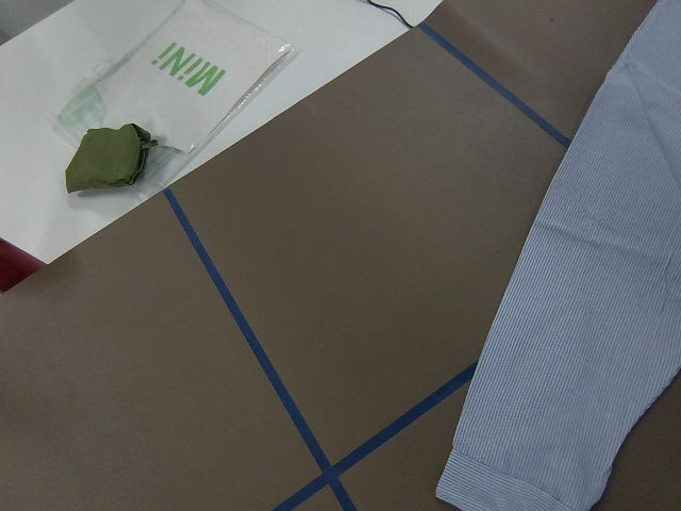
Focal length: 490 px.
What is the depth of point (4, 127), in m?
0.899
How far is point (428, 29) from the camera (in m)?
0.654
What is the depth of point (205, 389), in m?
0.502
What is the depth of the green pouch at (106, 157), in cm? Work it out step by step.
True span ≈ 12.5 cm
Edges: (70, 162), (148, 152)
Span in pixels = √((148 - 70)² + (162 - 152)²) = 79 px
Distance = focal length · true span / span in pixels = 490 · 12.5 / 79 = 77.5 cm
